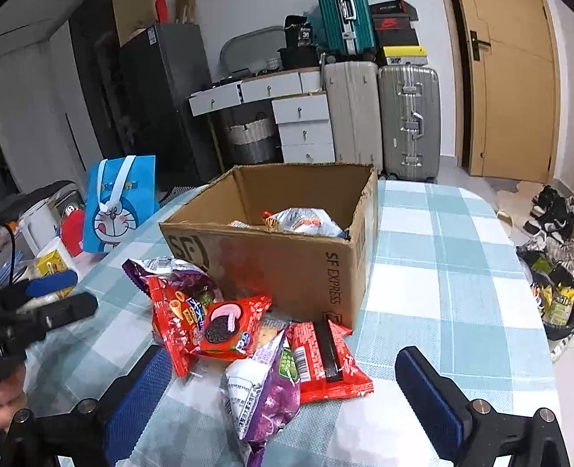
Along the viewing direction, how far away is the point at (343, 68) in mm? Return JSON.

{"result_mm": 1545}

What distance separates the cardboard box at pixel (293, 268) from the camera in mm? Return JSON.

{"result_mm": 242}

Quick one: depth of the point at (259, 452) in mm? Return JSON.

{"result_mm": 163}

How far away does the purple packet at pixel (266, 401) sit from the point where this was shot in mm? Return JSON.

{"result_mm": 159}

